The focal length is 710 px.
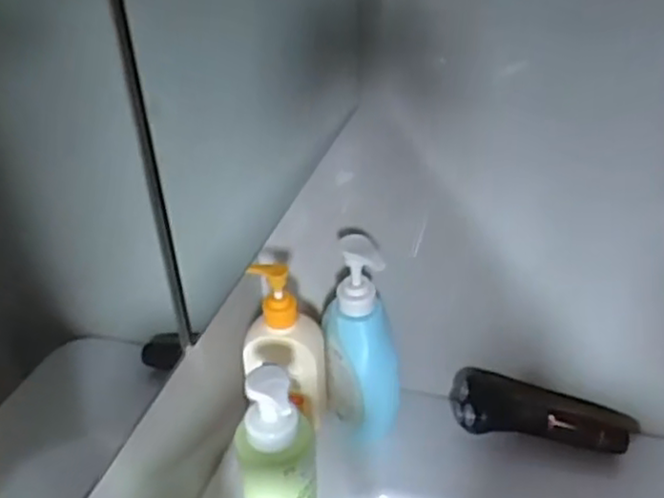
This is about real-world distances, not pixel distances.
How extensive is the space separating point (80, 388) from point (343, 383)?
1.102 feet

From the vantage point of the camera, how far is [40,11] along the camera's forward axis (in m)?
0.618

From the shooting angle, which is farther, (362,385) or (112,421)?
(112,421)

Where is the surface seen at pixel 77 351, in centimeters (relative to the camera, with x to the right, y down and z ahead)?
(-30.7, 12.4, 85.2)

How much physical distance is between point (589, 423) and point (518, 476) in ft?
0.277

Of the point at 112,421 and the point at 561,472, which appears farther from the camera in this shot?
the point at 112,421

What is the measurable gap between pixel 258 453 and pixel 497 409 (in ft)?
0.801

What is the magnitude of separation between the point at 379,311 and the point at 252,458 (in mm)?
177

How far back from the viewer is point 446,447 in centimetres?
70.8

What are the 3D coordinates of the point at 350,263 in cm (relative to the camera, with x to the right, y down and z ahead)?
(1.6, 1.3, 61.7)

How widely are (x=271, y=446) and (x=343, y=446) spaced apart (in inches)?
5.60

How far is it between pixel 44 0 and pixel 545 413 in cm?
59.4

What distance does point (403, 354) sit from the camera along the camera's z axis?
76.2 centimetres

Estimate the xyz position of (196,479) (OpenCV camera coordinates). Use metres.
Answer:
(-0.127, 0.215, 0.658)

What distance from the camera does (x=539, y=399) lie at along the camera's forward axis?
2.285 feet

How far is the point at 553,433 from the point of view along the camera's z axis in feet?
2.238

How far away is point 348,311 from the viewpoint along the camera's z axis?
0.633 metres

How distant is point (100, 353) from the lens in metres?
0.842

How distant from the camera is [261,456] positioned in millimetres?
573

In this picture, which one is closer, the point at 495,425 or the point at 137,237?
the point at 495,425

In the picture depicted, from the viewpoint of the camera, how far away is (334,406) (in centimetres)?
72.0
